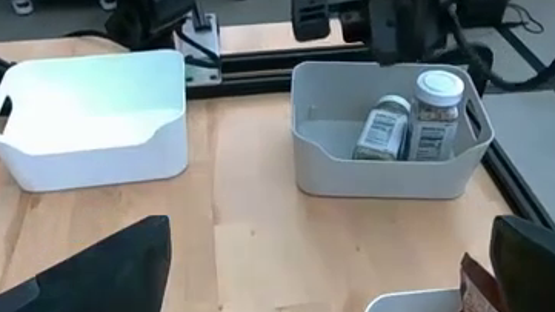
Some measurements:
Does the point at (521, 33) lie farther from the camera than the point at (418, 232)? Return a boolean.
true
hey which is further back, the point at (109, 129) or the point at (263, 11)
the point at (263, 11)
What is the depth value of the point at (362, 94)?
about 567 millimeters
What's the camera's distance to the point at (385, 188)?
about 502 millimeters
